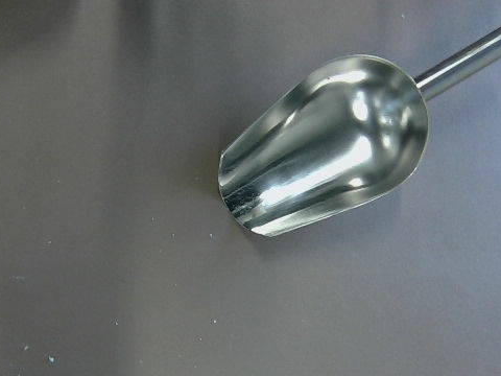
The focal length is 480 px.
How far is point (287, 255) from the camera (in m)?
0.358
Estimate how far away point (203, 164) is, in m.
0.355
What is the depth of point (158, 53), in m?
0.356
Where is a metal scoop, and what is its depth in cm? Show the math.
Position in the image: (330, 137)
Endpoints: (340, 58), (420, 160)
Span in the image = sqrt((420 - 340)^2 + (160 - 58)^2) = 130 px
Real span ≈ 8.7 cm
Depth = focal length * real span / span in the image = 480 * 8.7 / 130 = 32.1 cm
